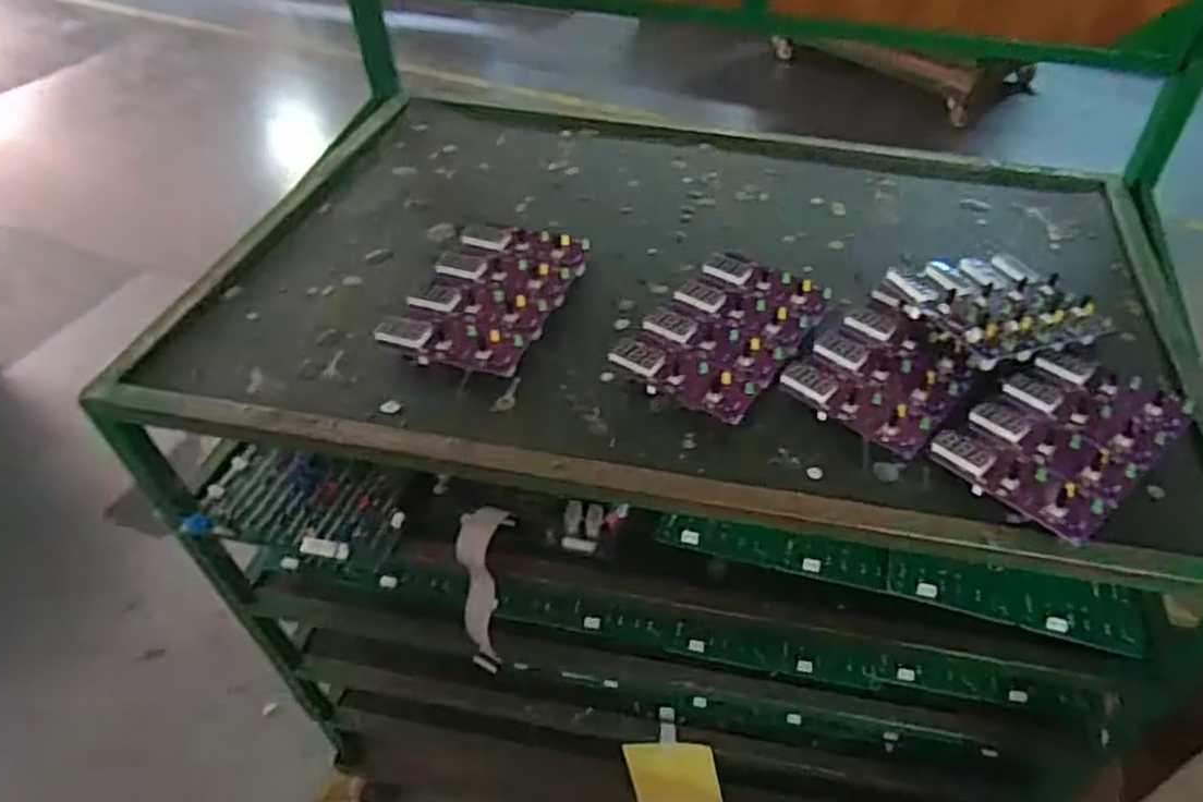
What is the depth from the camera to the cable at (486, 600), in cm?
67.3
